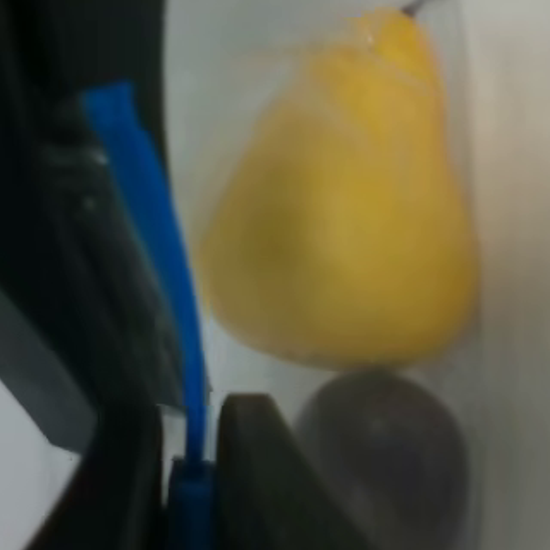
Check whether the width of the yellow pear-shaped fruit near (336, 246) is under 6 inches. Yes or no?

Yes.

